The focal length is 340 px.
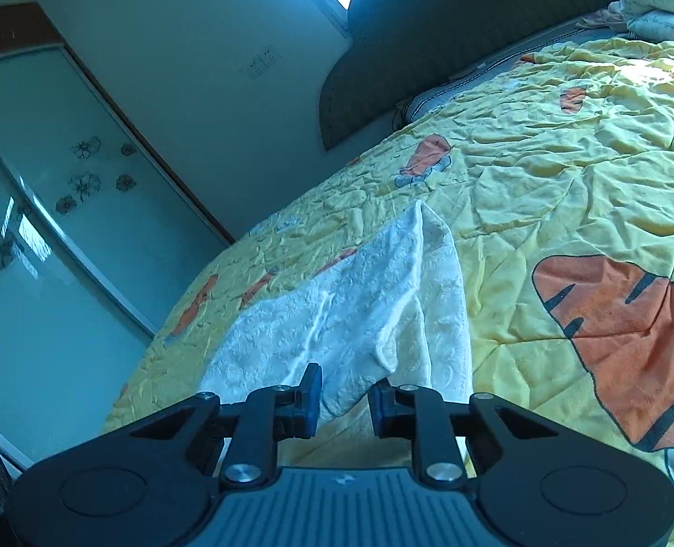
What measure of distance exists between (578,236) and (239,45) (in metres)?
1.655

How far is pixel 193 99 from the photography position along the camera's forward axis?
4.813 feet

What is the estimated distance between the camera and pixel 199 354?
0.514 metres

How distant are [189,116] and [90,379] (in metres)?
1.310

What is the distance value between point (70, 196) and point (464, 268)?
58.48 inches

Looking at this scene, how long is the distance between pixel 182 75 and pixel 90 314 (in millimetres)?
1209

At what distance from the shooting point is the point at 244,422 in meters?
0.073

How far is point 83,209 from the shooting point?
112.0 cm

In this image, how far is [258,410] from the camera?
0.261 ft

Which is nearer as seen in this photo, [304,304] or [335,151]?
[304,304]

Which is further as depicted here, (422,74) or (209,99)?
(209,99)

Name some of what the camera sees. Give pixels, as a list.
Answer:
- pants [348, 315]

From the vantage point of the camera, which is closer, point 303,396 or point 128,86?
point 303,396

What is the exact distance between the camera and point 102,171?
1271 millimetres

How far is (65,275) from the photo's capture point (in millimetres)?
975

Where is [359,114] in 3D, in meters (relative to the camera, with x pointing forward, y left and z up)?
(1.424, -0.095, 0.714)

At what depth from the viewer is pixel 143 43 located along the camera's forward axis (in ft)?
4.229

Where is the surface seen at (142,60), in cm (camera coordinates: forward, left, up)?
(134.3, 102.6, 113.9)
